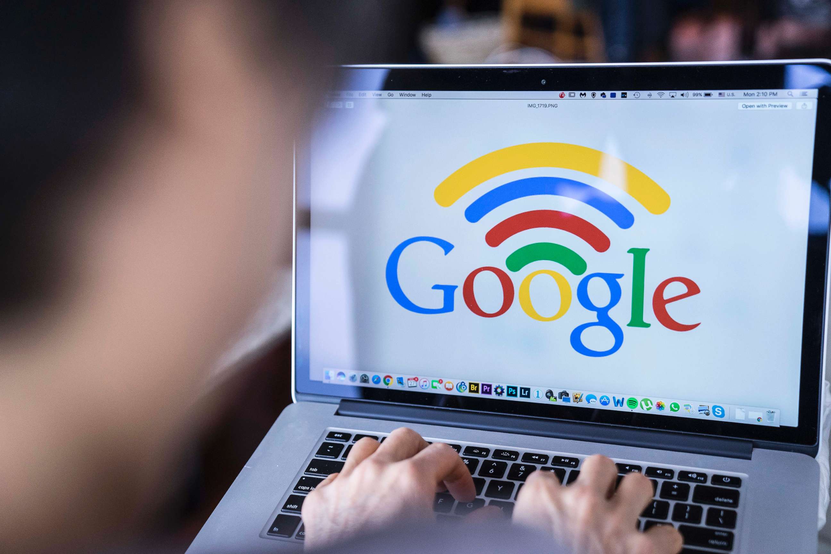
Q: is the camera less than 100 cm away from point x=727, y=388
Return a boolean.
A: True
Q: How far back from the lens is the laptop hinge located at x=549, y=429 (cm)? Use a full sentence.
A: From where the picture was taken, the laptop hinge located at x=549, y=429 is about 62.8 cm away.
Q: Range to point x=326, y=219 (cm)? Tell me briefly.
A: In camera coordinates, point x=326, y=219 has a depth of 65.3 cm.
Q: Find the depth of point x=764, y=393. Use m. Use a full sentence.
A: In this image, the depth of point x=764, y=393 is roughly 0.598 m.
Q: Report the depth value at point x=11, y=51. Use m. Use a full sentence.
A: From the viewpoint of this photo, point x=11, y=51 is 0.371 m away.
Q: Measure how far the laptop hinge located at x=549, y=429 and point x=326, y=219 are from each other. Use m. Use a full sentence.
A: Taking depth into account, the laptop hinge located at x=549, y=429 and point x=326, y=219 are 0.211 m apart.
